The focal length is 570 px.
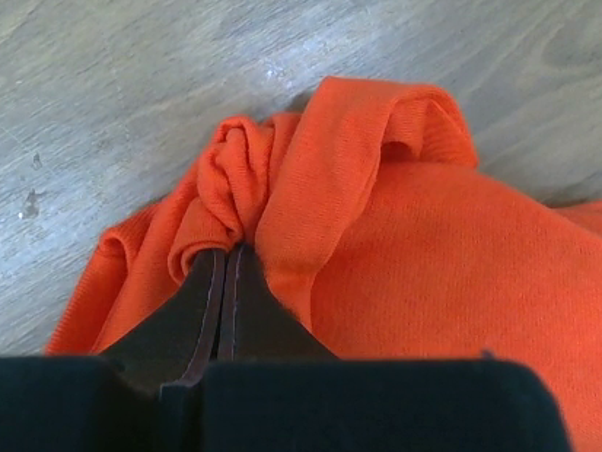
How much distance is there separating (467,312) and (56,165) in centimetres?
12.4

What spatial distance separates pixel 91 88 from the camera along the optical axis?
0.527 ft

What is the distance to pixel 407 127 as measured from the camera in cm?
15.6

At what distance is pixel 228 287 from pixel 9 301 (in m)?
0.09

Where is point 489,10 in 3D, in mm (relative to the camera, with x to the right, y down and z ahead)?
(56, -65, 172)

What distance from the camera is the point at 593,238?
16.2 cm

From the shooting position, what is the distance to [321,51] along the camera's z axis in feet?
0.55

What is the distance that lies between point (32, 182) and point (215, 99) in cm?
6.0

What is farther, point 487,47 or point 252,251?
point 487,47

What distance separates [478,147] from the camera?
17.9cm

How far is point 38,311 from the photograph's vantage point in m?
0.17

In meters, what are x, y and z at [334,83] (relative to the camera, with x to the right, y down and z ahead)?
(0.009, -0.038, 0.153)

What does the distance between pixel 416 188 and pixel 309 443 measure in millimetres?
134

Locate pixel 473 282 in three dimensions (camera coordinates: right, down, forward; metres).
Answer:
(0.046, 0.015, 0.159)

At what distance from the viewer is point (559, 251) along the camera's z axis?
0.16 metres

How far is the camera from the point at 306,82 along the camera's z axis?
169mm

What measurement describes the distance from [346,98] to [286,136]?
0.063ft

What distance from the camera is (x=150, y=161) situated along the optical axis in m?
0.17

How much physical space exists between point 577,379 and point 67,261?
0.15 m
